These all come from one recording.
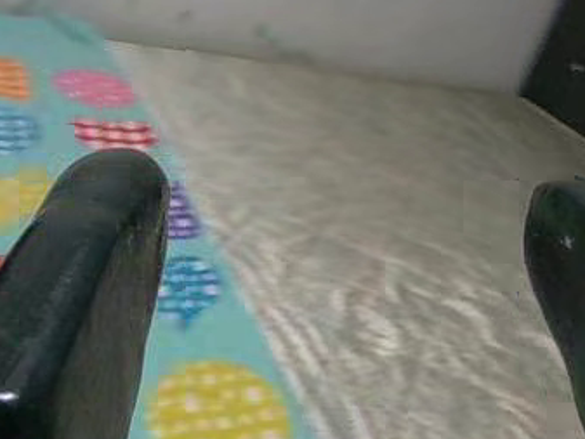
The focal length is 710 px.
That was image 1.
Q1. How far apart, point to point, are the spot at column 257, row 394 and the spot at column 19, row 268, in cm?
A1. 63.8

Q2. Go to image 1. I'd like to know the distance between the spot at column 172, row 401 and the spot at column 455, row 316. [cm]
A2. 40.7

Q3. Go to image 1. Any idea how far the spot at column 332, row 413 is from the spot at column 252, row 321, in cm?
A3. 13.5

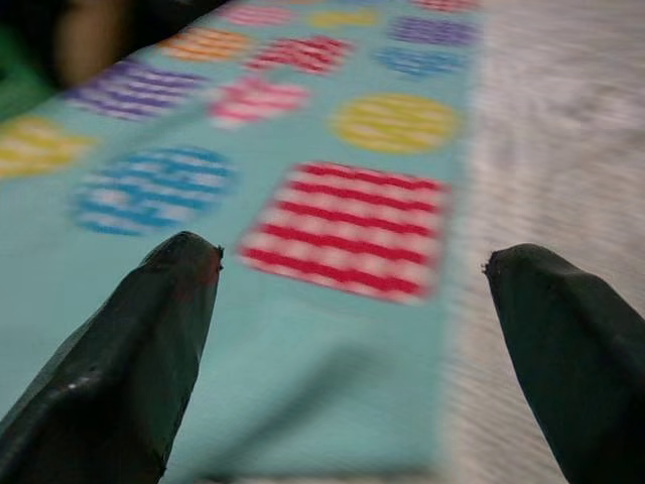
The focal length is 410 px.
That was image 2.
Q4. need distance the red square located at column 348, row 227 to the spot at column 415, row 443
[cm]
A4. 15.7

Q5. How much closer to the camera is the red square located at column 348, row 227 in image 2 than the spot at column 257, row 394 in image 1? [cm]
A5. 39.2

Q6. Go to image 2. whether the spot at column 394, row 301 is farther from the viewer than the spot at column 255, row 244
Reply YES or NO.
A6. NO

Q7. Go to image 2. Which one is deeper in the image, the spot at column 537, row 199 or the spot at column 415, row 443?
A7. spot at column 537, row 199

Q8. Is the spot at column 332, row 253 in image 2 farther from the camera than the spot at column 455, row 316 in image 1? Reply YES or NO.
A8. NO

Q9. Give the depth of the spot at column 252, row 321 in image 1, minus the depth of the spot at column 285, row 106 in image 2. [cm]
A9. 31.9

